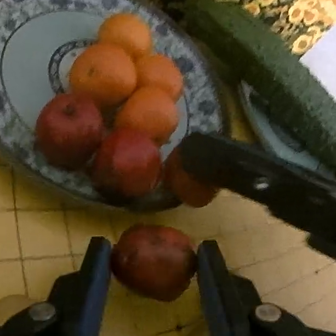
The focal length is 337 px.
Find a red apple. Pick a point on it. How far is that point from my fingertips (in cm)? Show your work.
Where the fingertips would meet: pixel (148, 248), depth ≈ 13.1 cm
Red apple: pixel (155, 268), depth ≈ 11.5 cm
Ahead = object depth − fingertip depth = 11.5 − 13.1 = -1.6 cm
Right of the fingertips ≈ 0.2 cm
Down from the fingertips ≈ 0.3 cm
Total distance = √(ahead² + right² + down²) = √((-1.6)² + 0.2² + 0.3²) = 1.6 cm
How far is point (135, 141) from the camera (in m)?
0.14
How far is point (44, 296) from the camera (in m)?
0.13
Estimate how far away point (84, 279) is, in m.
0.09
